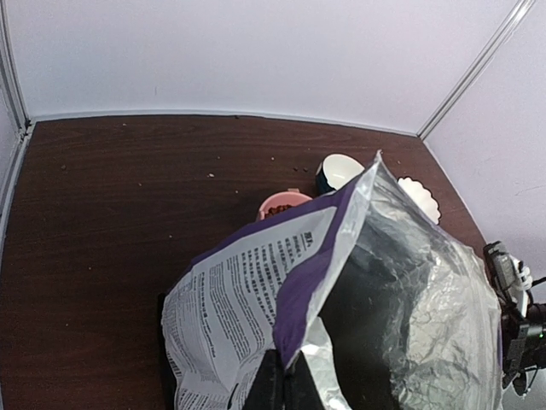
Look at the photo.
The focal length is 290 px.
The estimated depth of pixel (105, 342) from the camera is 29cm.
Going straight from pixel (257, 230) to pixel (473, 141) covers 92cm.
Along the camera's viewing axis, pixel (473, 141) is 77cm out.
